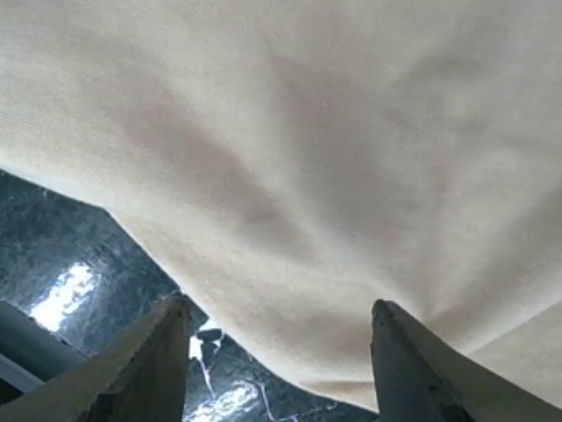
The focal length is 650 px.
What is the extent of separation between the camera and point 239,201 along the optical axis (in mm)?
181

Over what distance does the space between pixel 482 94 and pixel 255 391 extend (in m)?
0.122

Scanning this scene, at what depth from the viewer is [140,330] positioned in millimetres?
122

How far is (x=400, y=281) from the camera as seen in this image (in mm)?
189

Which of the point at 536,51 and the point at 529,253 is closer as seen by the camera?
the point at 536,51

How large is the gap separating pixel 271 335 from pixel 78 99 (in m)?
0.090

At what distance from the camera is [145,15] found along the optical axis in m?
0.158

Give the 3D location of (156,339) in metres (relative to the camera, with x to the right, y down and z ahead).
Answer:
(-0.022, 0.023, 0.116)

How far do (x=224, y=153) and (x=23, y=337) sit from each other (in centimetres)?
10.0

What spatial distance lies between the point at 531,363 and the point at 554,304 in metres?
0.023

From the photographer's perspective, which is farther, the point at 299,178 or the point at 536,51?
the point at 299,178

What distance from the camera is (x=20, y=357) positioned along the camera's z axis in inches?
8.64

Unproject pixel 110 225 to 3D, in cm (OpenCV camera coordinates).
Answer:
(-5.0, 0.4, 18.9)

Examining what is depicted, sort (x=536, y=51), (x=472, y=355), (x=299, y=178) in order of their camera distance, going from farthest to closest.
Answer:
(x=472, y=355) → (x=299, y=178) → (x=536, y=51)

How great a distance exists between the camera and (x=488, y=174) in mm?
171

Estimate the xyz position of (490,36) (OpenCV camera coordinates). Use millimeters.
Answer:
(50, -41, 154)

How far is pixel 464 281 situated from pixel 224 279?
0.071m

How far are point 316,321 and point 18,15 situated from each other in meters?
0.119

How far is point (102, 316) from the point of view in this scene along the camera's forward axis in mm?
206

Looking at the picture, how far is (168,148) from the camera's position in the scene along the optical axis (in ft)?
0.575

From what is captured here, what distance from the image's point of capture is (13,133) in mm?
171

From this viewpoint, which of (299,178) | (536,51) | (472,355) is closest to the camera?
(536,51)
